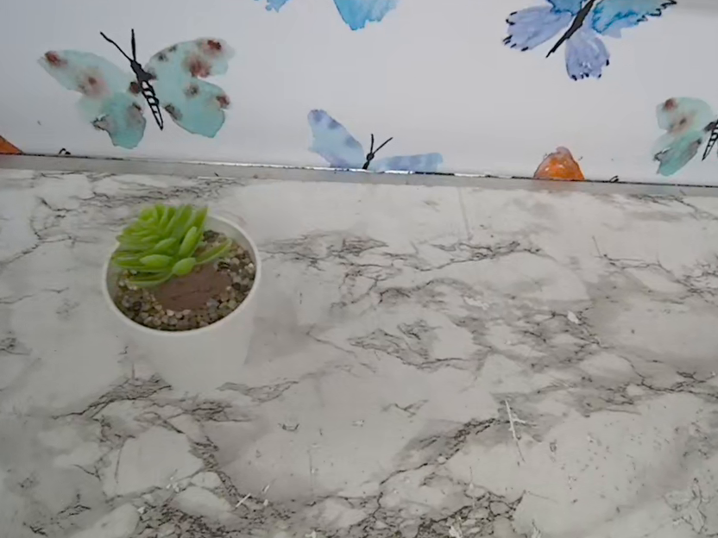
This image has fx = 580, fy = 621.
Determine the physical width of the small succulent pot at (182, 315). 9.1 centimeters.
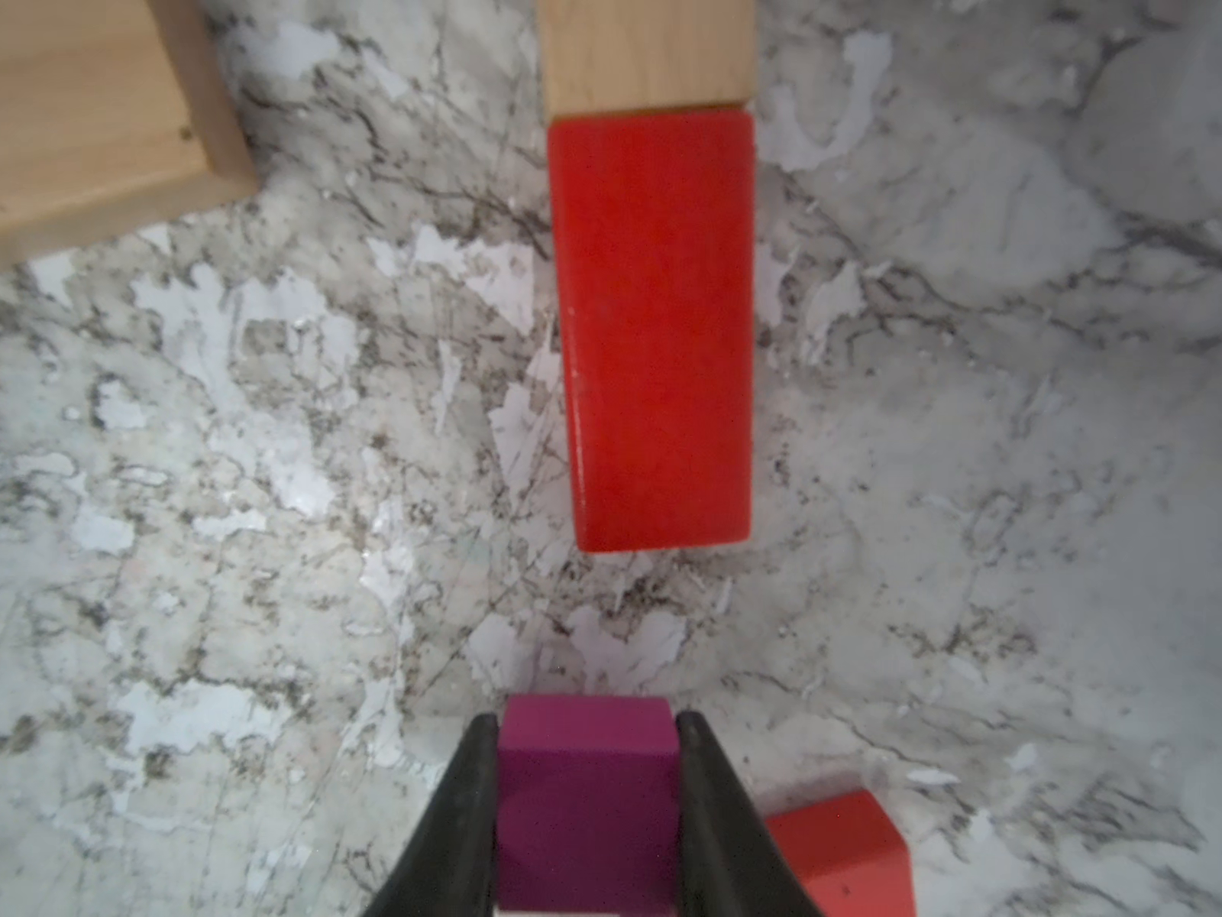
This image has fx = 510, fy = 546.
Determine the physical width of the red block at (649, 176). 2.9 centimeters.
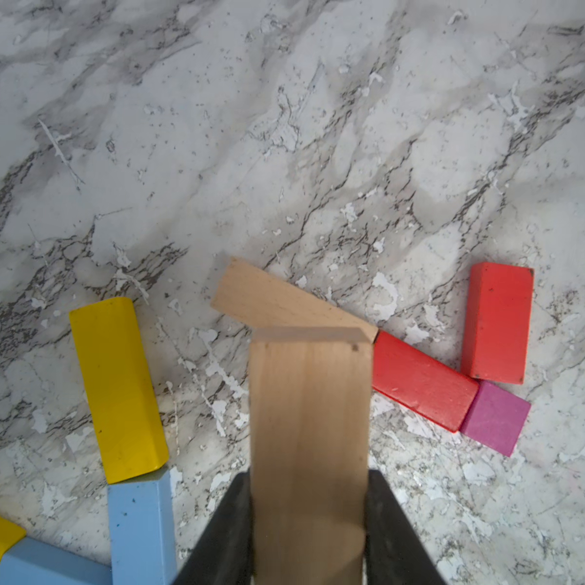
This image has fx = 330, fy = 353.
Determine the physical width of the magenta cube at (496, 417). 3.0 centimeters.
